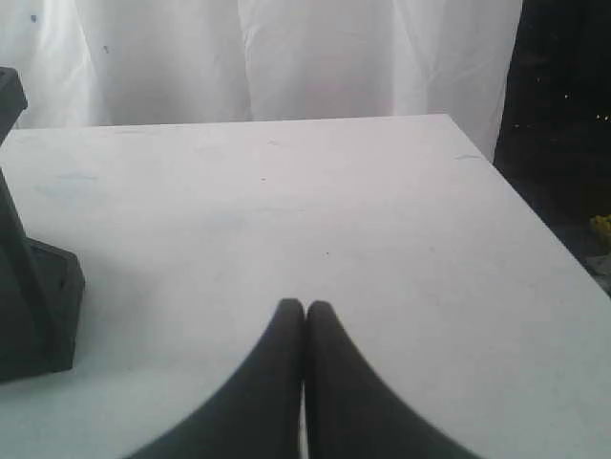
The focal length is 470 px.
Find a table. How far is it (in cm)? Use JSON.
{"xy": [334, 191], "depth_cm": 53.1}
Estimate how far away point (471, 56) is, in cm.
75.5
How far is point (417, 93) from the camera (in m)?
0.770
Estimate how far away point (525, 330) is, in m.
0.356
